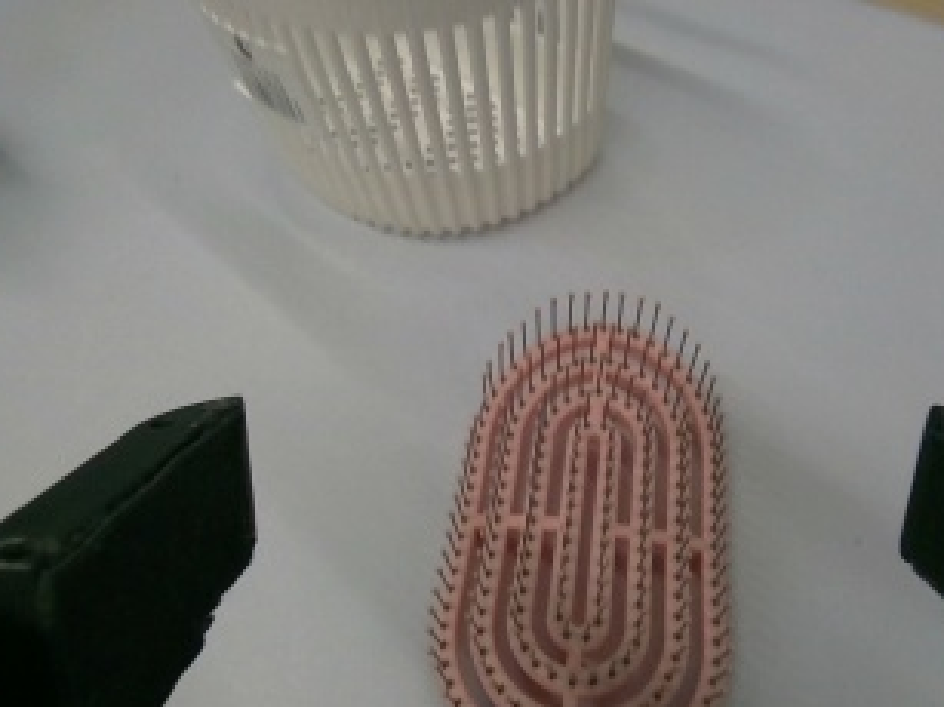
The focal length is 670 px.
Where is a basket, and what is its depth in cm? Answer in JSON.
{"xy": [432, 99], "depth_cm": 19.6}
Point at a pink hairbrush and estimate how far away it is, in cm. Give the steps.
Location: (579, 607)
Opposite edges: (453, 514), (724, 514)
Apparent span = 724 − 453 = 271 px
Real span ≈ 7.3 cm
Distance from the camera = focal length × real span / apparent span = 670 × 7.3 / 271 = 18.0 cm
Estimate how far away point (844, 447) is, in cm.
19.1
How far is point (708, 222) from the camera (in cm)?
24.3
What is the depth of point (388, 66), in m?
0.19
